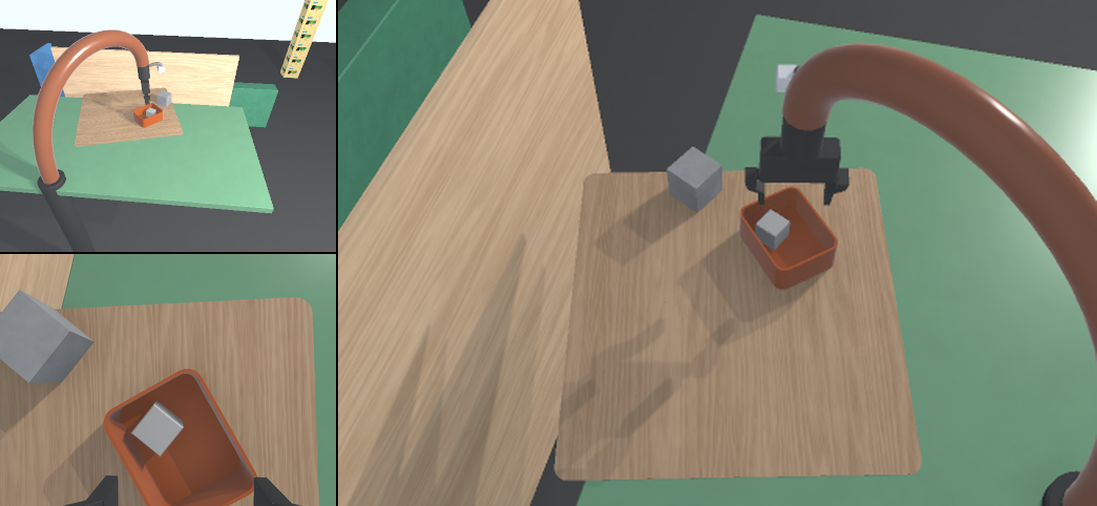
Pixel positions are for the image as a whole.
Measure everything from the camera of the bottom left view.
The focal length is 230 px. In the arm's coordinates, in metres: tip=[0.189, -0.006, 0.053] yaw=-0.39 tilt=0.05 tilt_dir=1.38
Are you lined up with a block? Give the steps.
Block: pixel (158, 428)
Going straight down, the gripper lands at: (182, 441)
Offset right in the picture ~ -0.023 m
Offset up in the picture ~ 0.021 m
Picture right, in the arm's axes = (cos(yaw), sin(yaw)) = (cos(-0.39), sin(-0.39)) = (0.925, -0.380)
Picture up, in the arm's axes = (-sin(yaw), cos(yaw)) = (0.380, 0.925)
Move = offset right * picture right + offset up * picture up = -0.023 * (0.925, -0.380) + 0.021 * (0.380, 0.925) = (-0.013, 0.028) m
New position = tip + move = (0.189, -0.006) + (-0.013, 0.028) = (0.176, 0.022) m
Length of the move = sqrt((-0.013)**2 + 0.028**2) = 0.031 m
Lined up (within 0.02 m)? 0.031 >= 0.02, so no
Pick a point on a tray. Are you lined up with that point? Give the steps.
Tray: pixel (192, 454)
Going straight down, the gripper lands at: (182, 441)
Offset right in the picture ~ 0.010 m
Offset up in the picture ~ -0.014 m
Picture right, in the arm's axes = (cos(yaw), sin(yaw)) = (cos(-0.39), sin(-0.39)) = (0.925, -0.380)
Picture up, in the arm's axes = (-sin(yaw), cos(yaw)) = (0.380, 0.925)
Move = offset right * picture right + offset up * picture up = 0.010 * (0.925, -0.380) + (-0.014) * (0.380, 0.925) = (0.004, -0.017) m
New position = tip + move = (0.189, -0.006) + (0.004, -0.017) = (0.193, -0.023) m
Length of the move = sqrt(0.004**2 + (-0.017)**2) = 0.017 m
Lined up (within 0.02 m)? 0.017 < 0.02, so yes
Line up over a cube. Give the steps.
Cube: pixel (39, 340)
Going straight down, the gripper lands at: (182, 441)
Offset right in the picture ~ -0.123 m
Offset up in the picture ~ 0.099 m
Picture right, in the arm's axes = (cos(yaw), sin(yaw)) = (cos(-0.39), sin(-0.39)) = (0.925, -0.380)
Picture up, in the arm's axes = (-sin(yaw), cos(yaw)) = (0.380, 0.925)
Move = offset right * picture right + offset up * picture up = -0.123 * (0.925, -0.380) + 0.099 * (0.380, 0.925) = (-0.076, 0.138) m
New position = tip + move = (0.189, -0.006) + (-0.076, 0.138) = (0.113, 0.132) m
Length of the move = sqrt((-0.076)**2 + 0.138**2) = 0.158 m
Already lined up (within 0.02 m)? 0.158 >= 0.02, so no
